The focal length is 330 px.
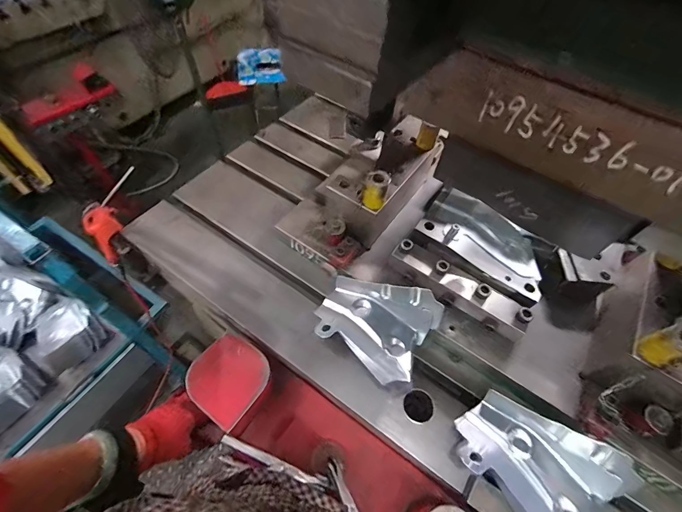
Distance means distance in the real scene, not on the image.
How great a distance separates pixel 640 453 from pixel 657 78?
51.6 cm

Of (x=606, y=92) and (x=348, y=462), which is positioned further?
(x=348, y=462)

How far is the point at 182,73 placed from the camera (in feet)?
5.845

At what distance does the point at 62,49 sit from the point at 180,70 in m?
0.518

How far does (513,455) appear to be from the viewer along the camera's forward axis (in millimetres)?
465

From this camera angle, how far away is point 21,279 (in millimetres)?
852

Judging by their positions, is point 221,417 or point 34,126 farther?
point 34,126

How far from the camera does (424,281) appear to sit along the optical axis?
1.923ft

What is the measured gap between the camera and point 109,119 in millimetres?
1716

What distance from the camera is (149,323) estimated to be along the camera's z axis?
947 millimetres

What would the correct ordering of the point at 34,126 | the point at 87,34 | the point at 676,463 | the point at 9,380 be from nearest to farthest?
1. the point at 676,463
2. the point at 9,380
3. the point at 34,126
4. the point at 87,34

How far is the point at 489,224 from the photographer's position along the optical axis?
61.2cm

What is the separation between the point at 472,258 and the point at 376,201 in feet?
0.663

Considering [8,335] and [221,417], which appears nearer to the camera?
[221,417]

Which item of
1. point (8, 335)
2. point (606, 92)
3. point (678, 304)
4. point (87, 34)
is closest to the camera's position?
point (606, 92)

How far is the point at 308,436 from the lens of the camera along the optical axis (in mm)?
550

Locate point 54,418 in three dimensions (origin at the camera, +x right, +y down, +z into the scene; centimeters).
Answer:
(-68.0, 38.7, 77.4)

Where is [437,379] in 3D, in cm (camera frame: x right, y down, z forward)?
(17.9, 23.0, 60.5)

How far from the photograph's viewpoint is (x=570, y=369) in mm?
553

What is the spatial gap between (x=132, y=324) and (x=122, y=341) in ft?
0.167

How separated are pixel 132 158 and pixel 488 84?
2.020 m

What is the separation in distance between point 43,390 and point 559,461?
107.8 cm

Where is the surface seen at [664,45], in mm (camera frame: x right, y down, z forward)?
(234, -152, 236)
